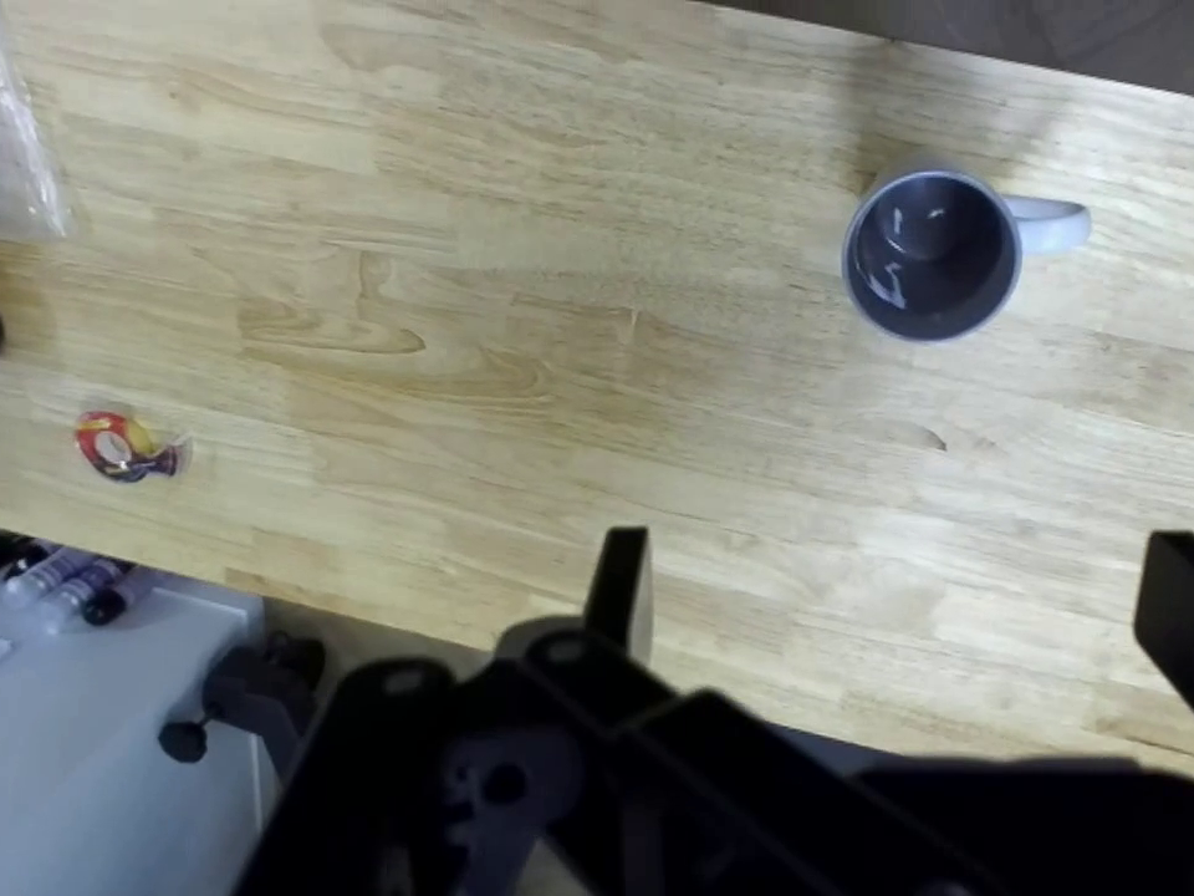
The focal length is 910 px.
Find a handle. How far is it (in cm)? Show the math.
Position in the image: (1054, 222)
Endpoints: (1016, 224), (1091, 224)
Apparent span = 1091 − 1016 = 75 px
Actual span ≈ 3.8 cm
Distance = focal length × actual span / apparent span = 910 × 3.8 / 75 = 46.1 cm
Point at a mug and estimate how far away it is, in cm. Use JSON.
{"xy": [943, 234], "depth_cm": 54.4}
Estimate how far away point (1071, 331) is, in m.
0.568
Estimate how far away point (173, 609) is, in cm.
167.4
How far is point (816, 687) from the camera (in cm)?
73.0
